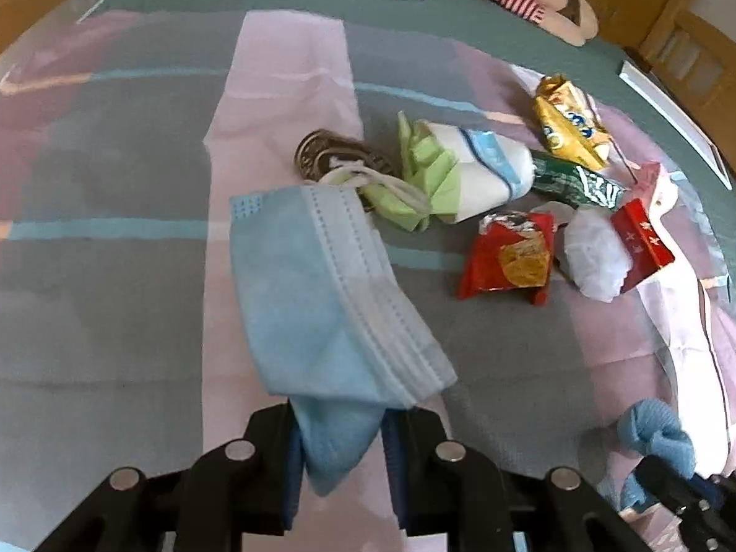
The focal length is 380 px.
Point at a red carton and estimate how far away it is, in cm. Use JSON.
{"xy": [631, 223], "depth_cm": 21.6}
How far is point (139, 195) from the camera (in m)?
0.226
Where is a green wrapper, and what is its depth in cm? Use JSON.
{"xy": [562, 179], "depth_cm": 30.9}
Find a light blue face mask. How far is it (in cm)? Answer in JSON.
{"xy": [339, 341], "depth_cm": 8.4}
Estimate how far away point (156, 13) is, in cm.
37.3
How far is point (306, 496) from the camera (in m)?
0.163
